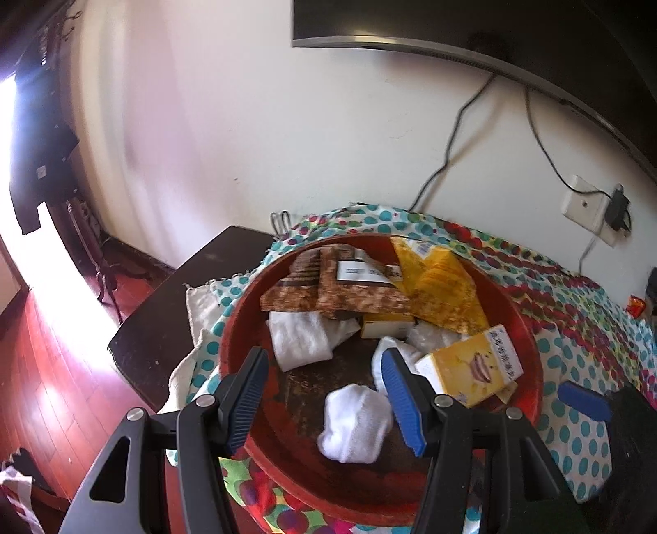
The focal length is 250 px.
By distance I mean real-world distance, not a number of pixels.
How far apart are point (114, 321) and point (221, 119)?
112.1cm

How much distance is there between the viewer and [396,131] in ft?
1.22

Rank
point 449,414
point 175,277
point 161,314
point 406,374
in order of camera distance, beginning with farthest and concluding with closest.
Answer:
1. point 175,277
2. point 161,314
3. point 406,374
4. point 449,414

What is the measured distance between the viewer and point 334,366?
9.16 inches

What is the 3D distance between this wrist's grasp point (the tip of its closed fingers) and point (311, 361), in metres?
0.10

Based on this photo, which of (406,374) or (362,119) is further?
(362,119)

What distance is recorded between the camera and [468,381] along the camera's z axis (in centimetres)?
15.4

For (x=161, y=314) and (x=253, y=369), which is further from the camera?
(x=161, y=314)

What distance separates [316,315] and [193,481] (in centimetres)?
18.7

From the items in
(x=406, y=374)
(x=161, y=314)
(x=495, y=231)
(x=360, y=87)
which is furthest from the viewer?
(x=161, y=314)

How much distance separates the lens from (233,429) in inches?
2.59

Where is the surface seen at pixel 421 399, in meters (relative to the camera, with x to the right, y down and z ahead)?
(0.033, 0.039, 0.075)

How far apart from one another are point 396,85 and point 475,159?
185 mm

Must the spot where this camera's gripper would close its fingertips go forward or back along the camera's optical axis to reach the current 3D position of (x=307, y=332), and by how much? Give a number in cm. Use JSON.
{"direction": "forward", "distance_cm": 8.5}

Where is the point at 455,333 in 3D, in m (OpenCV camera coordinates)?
(0.129, 0.049, 0.219)

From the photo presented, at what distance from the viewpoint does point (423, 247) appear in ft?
0.81

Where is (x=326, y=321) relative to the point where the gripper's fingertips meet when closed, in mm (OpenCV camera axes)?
(2, -1, 93)

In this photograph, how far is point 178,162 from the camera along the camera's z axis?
63.2cm

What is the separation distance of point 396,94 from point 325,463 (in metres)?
0.51

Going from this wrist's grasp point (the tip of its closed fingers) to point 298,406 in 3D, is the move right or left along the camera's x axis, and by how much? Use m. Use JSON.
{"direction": "left", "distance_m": 0.023}

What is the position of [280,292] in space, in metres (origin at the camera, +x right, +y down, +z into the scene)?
(-0.034, 0.007, 0.195)

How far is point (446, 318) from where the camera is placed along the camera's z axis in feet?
0.70

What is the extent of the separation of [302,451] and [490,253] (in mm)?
427

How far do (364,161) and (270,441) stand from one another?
0.46 metres

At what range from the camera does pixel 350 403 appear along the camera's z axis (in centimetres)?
16.3

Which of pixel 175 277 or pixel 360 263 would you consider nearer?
pixel 360 263

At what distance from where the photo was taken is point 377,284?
0.610 ft
